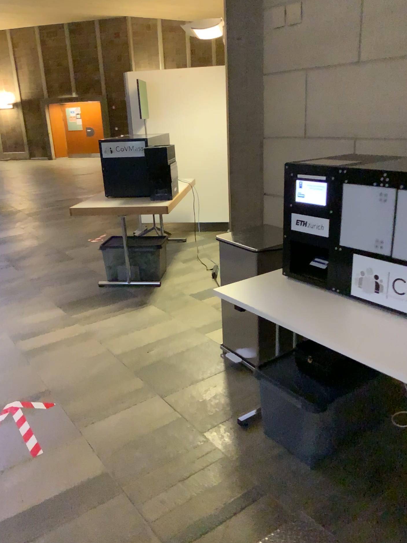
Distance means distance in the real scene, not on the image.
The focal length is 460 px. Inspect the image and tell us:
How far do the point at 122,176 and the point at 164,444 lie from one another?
8.79 ft

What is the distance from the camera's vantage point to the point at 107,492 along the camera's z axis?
188 cm

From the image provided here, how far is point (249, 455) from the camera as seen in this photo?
6.71 ft

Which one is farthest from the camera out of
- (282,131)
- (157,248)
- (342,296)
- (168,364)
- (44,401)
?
(157,248)

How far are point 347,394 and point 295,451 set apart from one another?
0.35m

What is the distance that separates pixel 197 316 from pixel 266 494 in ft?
5.80

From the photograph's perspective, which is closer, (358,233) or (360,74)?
(358,233)

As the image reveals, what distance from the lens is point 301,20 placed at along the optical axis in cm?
274

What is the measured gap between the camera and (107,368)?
2800 mm

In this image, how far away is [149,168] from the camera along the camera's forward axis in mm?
4064

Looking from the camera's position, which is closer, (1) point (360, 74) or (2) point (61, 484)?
(2) point (61, 484)

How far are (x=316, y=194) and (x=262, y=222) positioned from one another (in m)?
1.54

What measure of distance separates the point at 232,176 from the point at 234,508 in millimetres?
2272

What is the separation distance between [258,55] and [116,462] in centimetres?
259

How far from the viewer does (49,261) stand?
4851 millimetres

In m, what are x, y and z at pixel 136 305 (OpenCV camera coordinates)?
(-0.54, 0.27, 3.72)

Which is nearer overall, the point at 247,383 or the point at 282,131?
the point at 247,383

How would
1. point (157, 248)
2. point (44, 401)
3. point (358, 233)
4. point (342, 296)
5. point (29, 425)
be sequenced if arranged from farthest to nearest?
point (157, 248) > point (44, 401) > point (29, 425) > point (342, 296) > point (358, 233)

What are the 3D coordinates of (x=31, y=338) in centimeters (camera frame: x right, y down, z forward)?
(-120, 46, 322)

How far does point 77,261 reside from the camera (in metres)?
4.81

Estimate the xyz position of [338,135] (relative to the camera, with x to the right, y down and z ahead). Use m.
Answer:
(0.79, -0.79, 2.70)

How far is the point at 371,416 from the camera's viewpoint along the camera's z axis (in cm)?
219

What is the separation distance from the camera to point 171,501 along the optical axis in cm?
183
